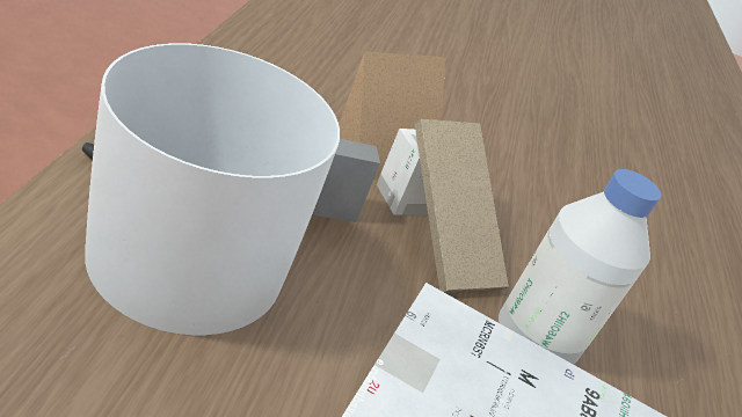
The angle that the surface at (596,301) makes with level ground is 90 degrees.
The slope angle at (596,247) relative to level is 56 degrees.
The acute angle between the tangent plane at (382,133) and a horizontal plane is 60 degrees.
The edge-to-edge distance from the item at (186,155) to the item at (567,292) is 149mm.
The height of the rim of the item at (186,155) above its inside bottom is 111mm.
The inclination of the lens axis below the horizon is 34 degrees.
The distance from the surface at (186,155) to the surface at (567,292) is 256mm.
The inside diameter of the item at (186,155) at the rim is 123mm.
